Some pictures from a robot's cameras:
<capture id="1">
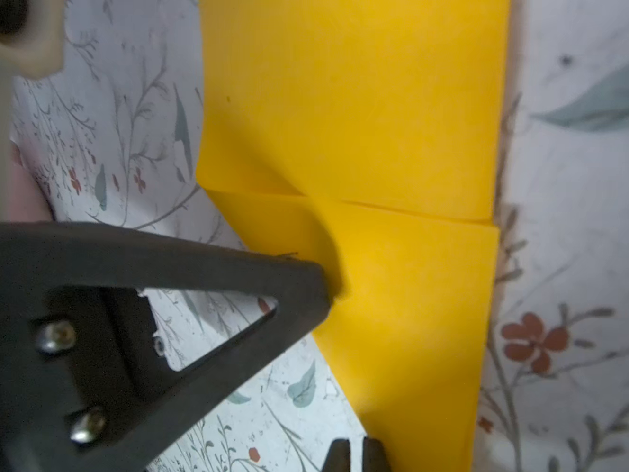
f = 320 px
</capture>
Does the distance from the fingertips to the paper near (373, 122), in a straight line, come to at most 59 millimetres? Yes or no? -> no
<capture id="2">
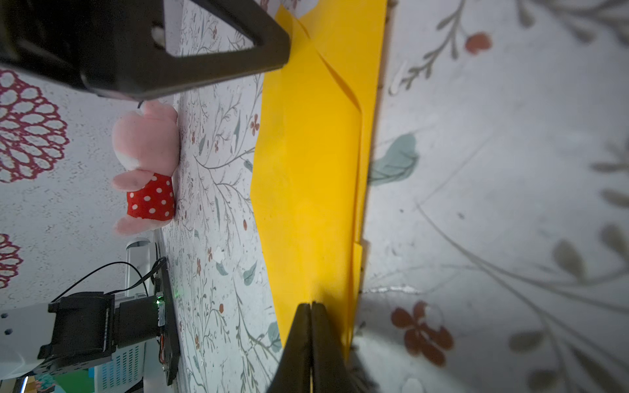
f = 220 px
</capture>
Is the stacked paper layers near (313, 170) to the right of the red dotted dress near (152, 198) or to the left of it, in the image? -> right
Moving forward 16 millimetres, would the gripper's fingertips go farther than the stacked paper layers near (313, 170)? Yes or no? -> no
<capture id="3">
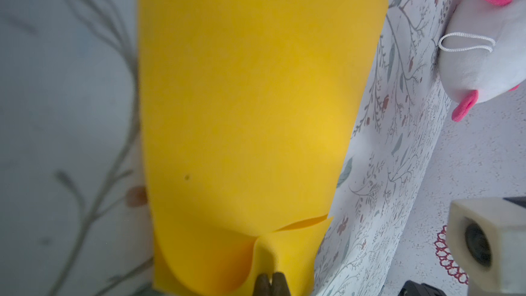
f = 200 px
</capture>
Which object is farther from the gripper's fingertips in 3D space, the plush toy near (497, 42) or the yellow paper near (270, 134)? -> plush toy
